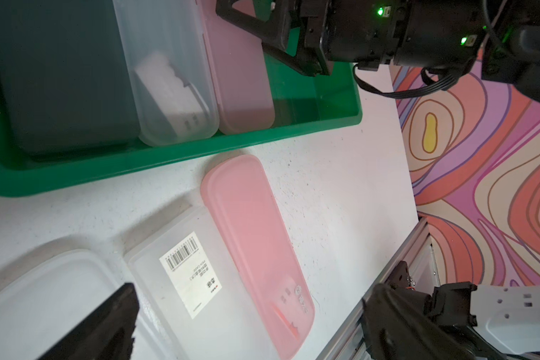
- Going 0.04 metres along the direction the fingers point: short of the barcode label at (185, 250) still? Return a boolean.
- True
- How far must the jaws travel forward to reach the level of the pink pencil case at (237, 196)? Use a full sentence.
- Along where the gripper points, the separation between its tips and the pink pencil case at (237, 196) is 0.139 metres.
- Identify whether the green storage box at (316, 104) is left or right of the gripper in the image. Use a full sentence.
- Relative to the end effector, the green storage box falls on the right.
- so is the barcode label at (185, 250) left of the tool tip or what
Return a boolean.
- True
- How much approach distance remains between the fingertips and the green storage box? Use a full sentence.
- Only counting the approach direction, the green storage box is forward of the fingertip plane by 0.302 metres.
- The pink pencil case at (237, 196) sideways from the fingers: how far? Use a full sentence.
- With respect to the gripper tips, the lateral displacement of the pink pencil case at (237, 196) is 0.014 metres to the left.
